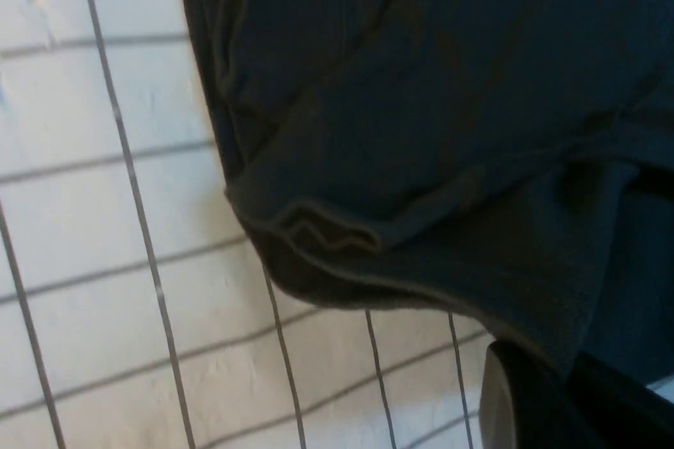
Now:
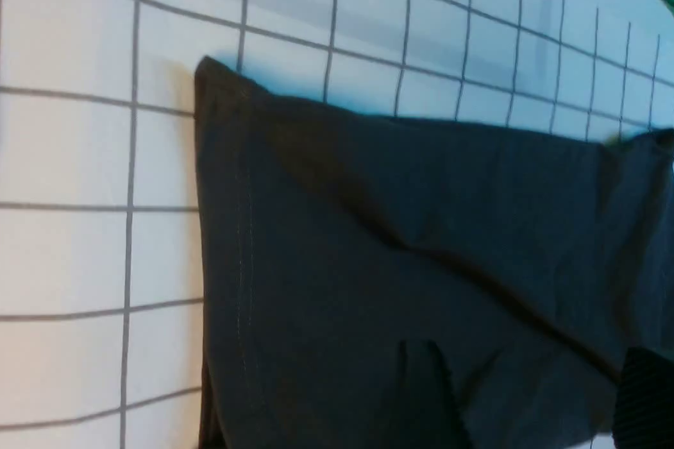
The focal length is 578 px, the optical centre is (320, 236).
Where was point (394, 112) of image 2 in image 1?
out of view
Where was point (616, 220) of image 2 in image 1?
out of view
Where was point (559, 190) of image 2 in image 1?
out of view
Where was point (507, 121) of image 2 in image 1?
out of view
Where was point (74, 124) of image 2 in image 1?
out of view
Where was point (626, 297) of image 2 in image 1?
out of view
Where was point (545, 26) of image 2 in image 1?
out of view
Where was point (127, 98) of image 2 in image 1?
out of view
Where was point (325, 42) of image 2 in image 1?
out of view
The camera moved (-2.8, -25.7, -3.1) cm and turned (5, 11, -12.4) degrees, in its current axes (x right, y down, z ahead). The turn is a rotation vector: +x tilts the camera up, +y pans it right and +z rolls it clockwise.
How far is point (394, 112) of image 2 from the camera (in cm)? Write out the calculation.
In image 1: out of view, so can't triangulate
Depth ~ 30.9 cm
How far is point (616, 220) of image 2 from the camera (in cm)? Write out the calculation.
In image 1: out of view, so can't triangulate
Depth ~ 44.4 cm
